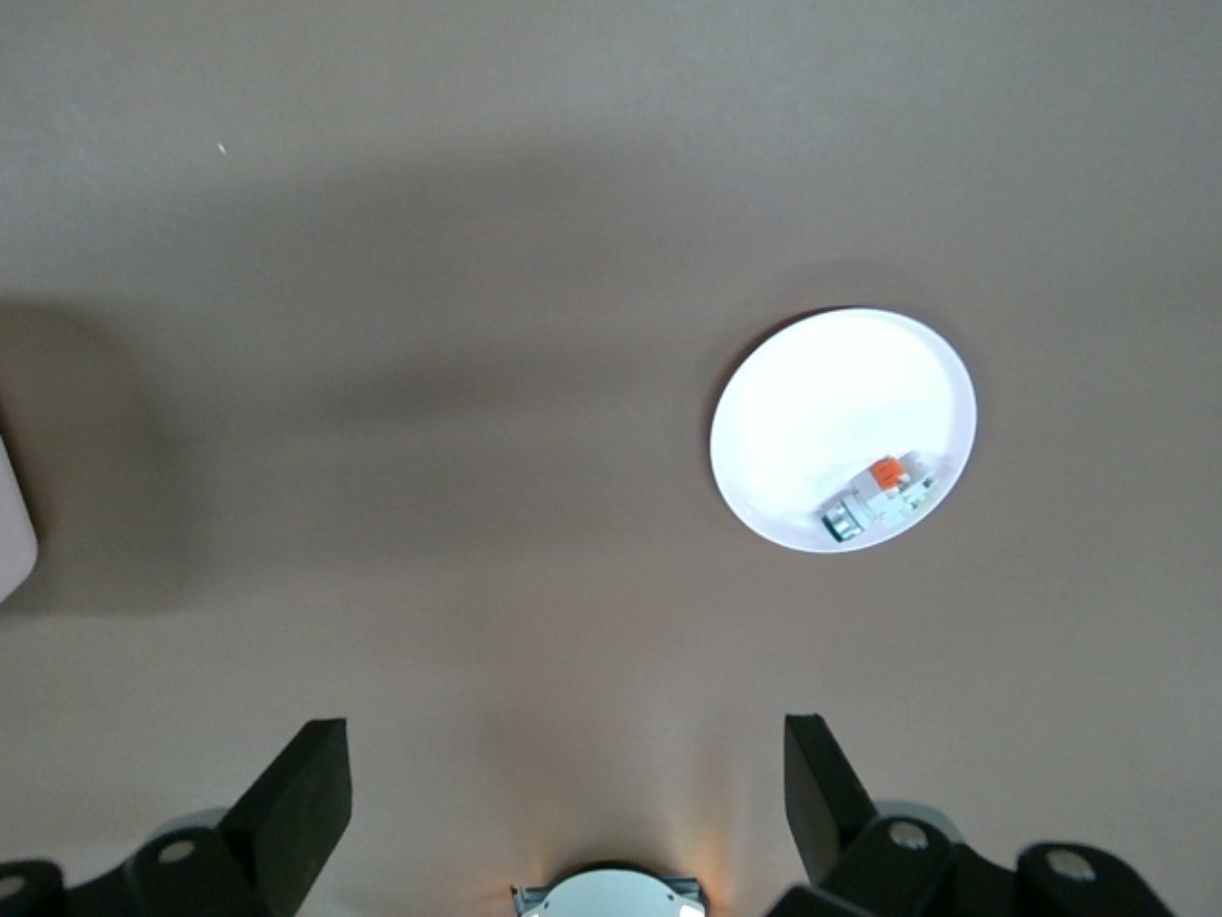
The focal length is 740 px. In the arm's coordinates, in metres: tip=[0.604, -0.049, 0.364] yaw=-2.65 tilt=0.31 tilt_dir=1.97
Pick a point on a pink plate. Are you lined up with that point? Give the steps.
Pink plate: pixel (820, 392)
Going straight down, the gripper lands at: (607, 326)
Gap right in the picture ≈ 0.148 m
Gap up in the picture ≈ -0.048 m
Picture right, in the arm's axes = (cos(yaw), sin(yaw)) = (cos(-2.65), sin(-2.65)) = (-0.882, -0.472)
Picture up, in the arm's axes = (-sin(yaw), cos(yaw)) = (0.472, -0.882)
Move = gap right × picture right + gap up × picture up = 0.148 × (-0.882, -0.472) + (-0.048) × (0.472, -0.882) = (-0.153, -0.028) m
Target = tip + move = (0.604, -0.049) + (-0.153, -0.028) = (0.451, -0.077) m
Length of the move = √((-0.153)² + (-0.028)²) = 0.156 m
Lined up (within 0.02 m)? 0.156 ≥ 0.02, so no
